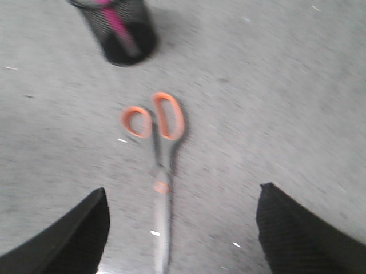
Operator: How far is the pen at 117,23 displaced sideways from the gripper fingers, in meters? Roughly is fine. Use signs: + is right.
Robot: -0.08
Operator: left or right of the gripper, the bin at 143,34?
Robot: left
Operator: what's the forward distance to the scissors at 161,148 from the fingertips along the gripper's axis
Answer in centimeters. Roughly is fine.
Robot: 19
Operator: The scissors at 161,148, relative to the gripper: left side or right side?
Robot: left
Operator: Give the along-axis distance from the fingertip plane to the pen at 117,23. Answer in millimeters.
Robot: 253
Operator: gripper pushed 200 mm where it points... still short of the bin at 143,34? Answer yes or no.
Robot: yes
